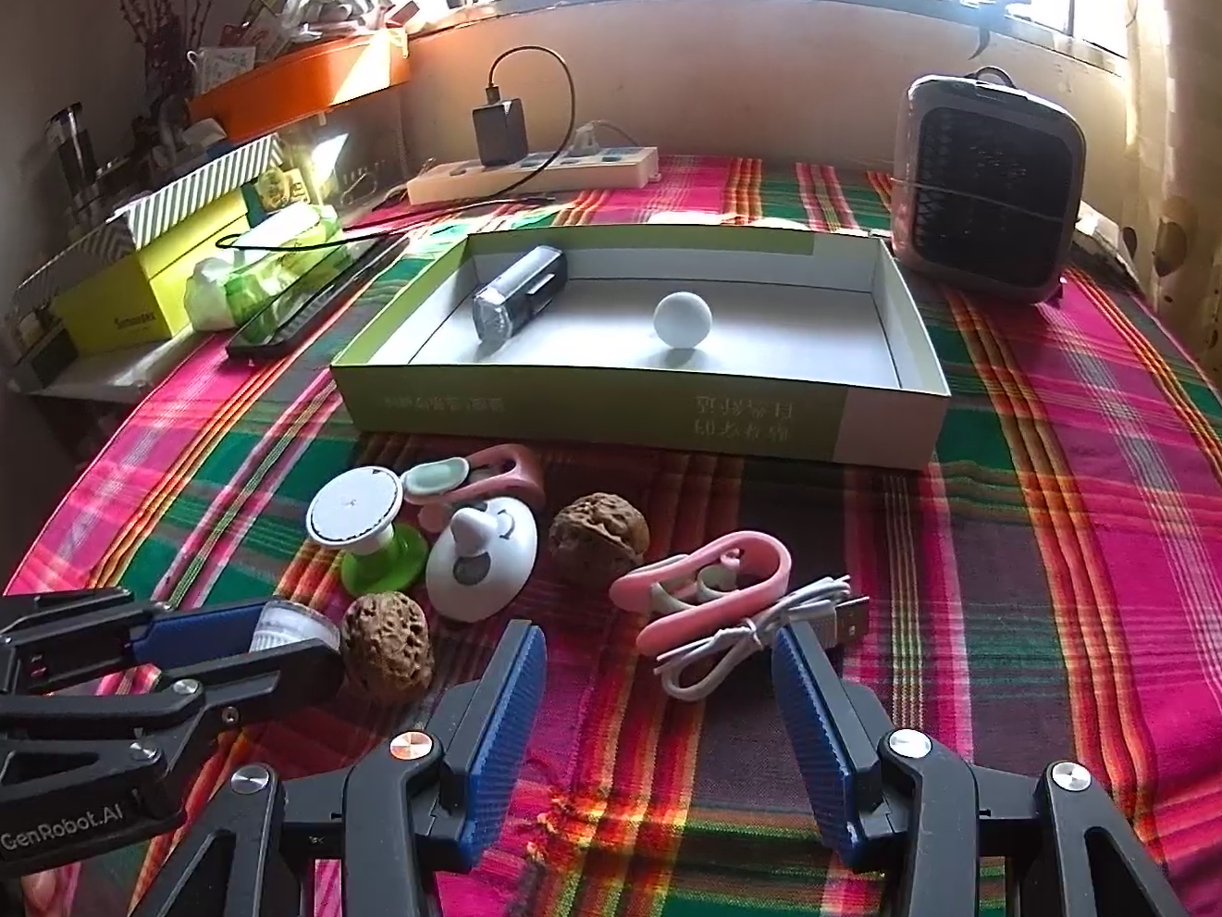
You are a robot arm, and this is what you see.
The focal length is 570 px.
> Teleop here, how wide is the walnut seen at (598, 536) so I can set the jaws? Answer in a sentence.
I'd say 2.9 centimeters.
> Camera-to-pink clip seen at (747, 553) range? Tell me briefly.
Depth: 15.9 centimeters.
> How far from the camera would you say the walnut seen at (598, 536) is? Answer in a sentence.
The walnut seen at (598, 536) sits about 15.6 centimeters away.
